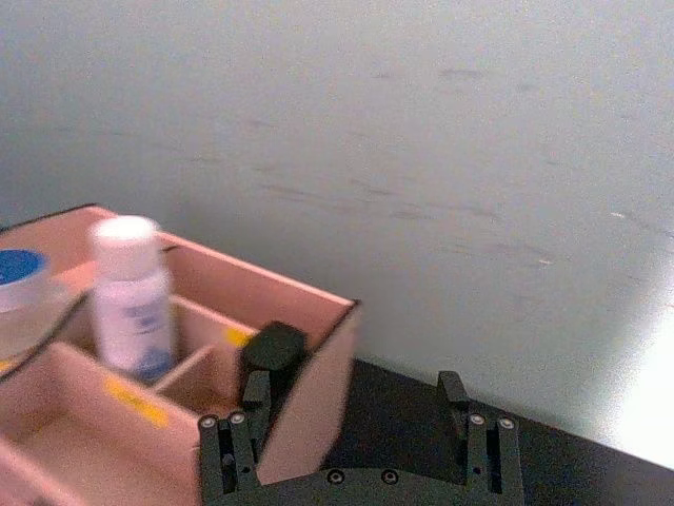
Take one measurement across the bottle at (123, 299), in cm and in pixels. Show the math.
Actual span ≈ 4.4 cm
Edges: (93, 302), (168, 297)
Apparent span = √((168 - 93)² + (302 - 297)²) = 75 px
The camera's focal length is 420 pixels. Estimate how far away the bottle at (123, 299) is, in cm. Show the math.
Depth = focal length · actual span / apparent span = 420 · 4.4 / 75 = 24.6 cm
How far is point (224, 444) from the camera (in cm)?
13.2
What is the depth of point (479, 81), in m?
0.321
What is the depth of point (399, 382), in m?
0.423
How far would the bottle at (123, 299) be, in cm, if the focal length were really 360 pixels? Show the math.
Depth = focal length · actual span / apparent span = 360 · 4.4 / 75 = 21.1 cm
